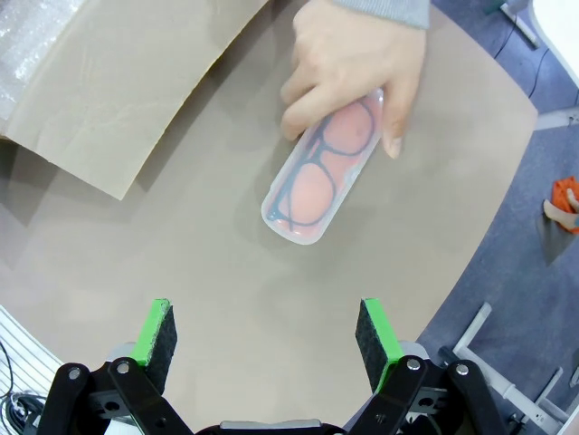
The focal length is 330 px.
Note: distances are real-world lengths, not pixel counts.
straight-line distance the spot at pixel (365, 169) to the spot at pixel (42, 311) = 392 mm
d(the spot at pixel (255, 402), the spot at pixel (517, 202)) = 1470 mm
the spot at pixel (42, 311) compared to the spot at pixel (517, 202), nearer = the spot at pixel (42, 311)
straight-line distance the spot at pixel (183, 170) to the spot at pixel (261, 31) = 160 mm
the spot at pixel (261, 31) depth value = 287 mm
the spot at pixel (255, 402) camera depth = 325 mm
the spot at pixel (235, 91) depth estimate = 291 mm
